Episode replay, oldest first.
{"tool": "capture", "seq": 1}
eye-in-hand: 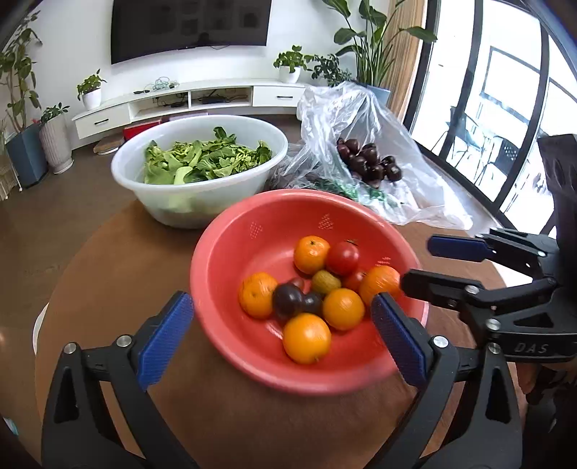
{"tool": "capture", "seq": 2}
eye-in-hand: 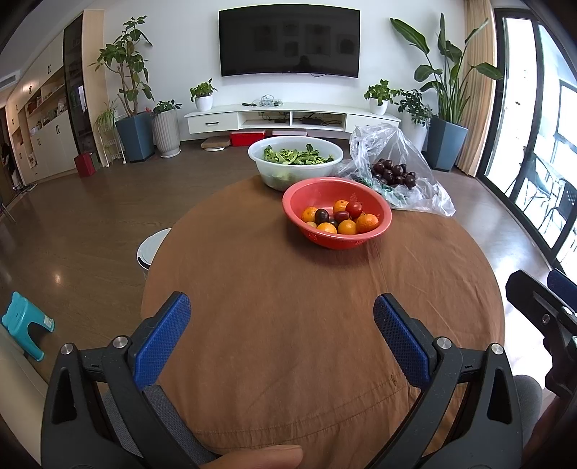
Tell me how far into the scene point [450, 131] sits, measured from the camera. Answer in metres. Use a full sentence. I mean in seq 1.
The camera sees point [450, 131] at a depth of 1.662 metres.
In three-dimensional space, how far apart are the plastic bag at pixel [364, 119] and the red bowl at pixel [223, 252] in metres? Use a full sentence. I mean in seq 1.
distance from the plastic bag at pixel [364, 119] to the red bowl at pixel [223, 252] is roughly 0.314 metres
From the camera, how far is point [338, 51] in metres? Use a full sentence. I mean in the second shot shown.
Measured from the camera, point [338, 51] is 1.540 metres away.
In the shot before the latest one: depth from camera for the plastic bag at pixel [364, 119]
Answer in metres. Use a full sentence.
The plastic bag at pixel [364, 119] is at a depth of 0.325 metres.
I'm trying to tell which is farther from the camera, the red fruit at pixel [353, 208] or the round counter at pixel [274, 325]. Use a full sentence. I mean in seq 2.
Between the red fruit at pixel [353, 208] and the round counter at pixel [274, 325], the more distant from the lens is the red fruit.
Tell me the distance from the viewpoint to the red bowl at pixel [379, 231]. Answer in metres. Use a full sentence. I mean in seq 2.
Seen from the camera, the red bowl at pixel [379, 231] lies at a depth of 0.320 metres.
